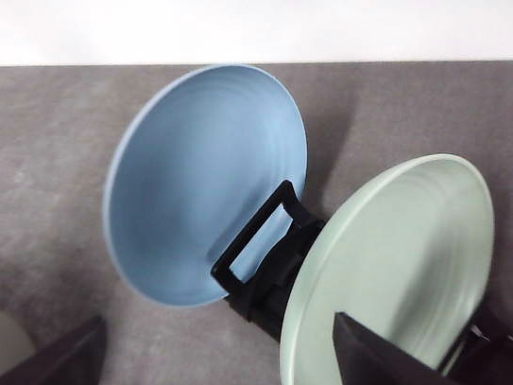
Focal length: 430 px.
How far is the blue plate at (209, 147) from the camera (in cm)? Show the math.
True span ≈ 19.1 cm
Edges: (125, 279), (275, 79)
Apparent span = √((275 − 125)² + (279 − 79)²) = 250 px
Depth = focal length × true span ÷ apparent span = 430 × 19.1 ÷ 250 = 32.9 cm
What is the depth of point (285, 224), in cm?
40.5
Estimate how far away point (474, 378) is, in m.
0.32
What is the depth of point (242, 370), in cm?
38.3
